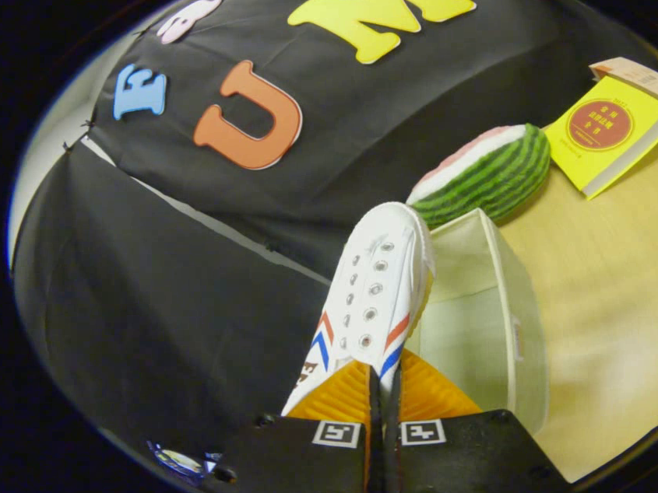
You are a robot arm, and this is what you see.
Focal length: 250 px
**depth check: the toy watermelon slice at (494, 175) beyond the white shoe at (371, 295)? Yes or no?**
yes

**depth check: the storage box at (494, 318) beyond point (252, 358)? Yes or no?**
no

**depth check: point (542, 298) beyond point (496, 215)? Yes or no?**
no

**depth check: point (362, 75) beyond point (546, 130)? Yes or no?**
yes

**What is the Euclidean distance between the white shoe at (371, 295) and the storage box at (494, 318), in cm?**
about 25.0 cm

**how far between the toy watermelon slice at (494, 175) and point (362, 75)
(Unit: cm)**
about 41.2 cm

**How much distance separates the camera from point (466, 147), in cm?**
about 32.8 cm

